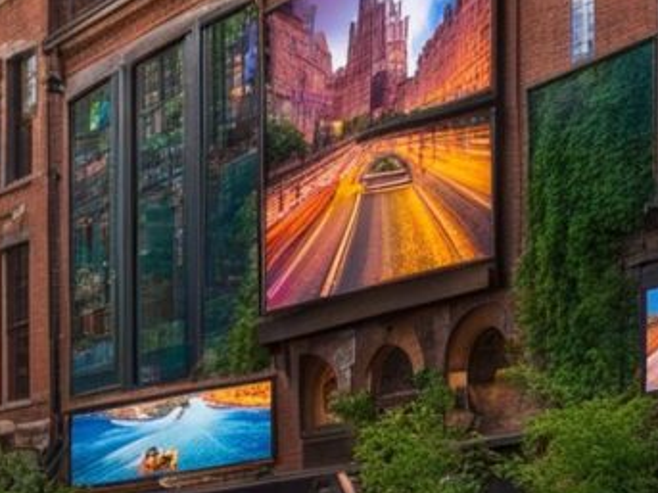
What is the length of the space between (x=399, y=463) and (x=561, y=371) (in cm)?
218

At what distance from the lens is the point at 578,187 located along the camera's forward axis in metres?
25.6

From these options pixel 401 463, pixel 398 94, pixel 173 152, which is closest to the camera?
pixel 401 463

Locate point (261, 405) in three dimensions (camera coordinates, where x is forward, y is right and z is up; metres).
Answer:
(32.51, -1.03, -2.43)

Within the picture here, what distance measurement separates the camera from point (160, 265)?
3601cm

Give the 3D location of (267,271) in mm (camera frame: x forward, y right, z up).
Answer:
(31990, -918, -376)

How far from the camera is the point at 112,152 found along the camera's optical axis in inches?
1489

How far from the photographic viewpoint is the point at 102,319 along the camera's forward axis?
37.8m

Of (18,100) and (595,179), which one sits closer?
(595,179)

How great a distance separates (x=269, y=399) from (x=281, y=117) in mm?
4269

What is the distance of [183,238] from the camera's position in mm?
35362

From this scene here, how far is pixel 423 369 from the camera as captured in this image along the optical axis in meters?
28.4

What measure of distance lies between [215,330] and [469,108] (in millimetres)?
8145

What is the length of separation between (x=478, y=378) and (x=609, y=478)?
6.63 metres

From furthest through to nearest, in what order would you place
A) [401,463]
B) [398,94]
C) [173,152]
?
[173,152]
[398,94]
[401,463]

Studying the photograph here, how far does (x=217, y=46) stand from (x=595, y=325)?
11.9 meters

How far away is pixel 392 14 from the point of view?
2960 cm

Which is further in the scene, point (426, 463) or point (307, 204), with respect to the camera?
point (307, 204)

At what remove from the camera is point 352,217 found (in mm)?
29867

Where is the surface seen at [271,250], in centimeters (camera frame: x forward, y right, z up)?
(3196, -86, -6)

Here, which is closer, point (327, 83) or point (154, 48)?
point (327, 83)

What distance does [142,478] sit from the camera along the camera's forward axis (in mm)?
35872

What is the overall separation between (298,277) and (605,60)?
7.27 meters
